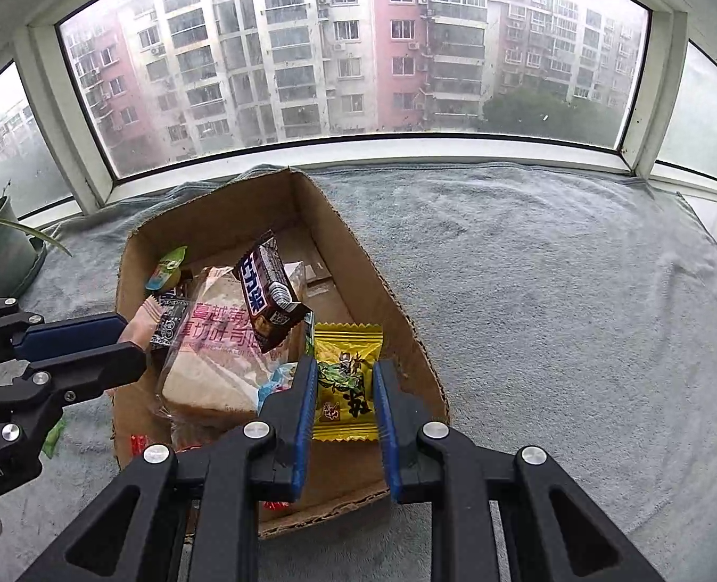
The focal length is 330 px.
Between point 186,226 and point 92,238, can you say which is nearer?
point 186,226

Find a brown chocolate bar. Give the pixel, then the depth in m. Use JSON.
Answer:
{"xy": [268, 292], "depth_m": 0.173}

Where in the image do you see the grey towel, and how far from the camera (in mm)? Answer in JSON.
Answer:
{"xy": [552, 294], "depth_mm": 255}

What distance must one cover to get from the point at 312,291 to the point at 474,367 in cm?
14.0

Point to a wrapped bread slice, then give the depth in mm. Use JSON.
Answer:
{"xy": [217, 358], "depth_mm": 184}

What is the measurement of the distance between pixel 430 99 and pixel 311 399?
0.40 m

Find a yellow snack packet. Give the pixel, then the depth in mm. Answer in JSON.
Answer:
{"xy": [346, 380], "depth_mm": 115}

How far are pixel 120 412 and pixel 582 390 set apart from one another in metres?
0.31

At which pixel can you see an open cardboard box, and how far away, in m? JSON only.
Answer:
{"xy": [371, 273], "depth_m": 0.199}

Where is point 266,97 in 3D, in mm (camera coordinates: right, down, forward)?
(-111, -239, 341)

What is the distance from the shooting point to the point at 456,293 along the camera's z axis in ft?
0.86

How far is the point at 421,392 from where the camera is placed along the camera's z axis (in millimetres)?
166

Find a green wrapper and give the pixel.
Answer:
(53, 438)

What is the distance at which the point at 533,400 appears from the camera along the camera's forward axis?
19.9cm

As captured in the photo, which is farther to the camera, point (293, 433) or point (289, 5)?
point (289, 5)

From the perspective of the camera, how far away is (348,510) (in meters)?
0.11

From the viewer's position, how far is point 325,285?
268mm

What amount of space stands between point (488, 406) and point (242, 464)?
0.18 m

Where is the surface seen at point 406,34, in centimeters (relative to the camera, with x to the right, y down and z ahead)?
(6.1, -29.8, 29.3)

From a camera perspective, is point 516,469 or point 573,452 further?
point 573,452

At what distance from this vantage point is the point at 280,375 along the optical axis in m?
0.16

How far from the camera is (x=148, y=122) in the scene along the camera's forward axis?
333 millimetres

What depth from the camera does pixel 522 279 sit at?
10.56 inches
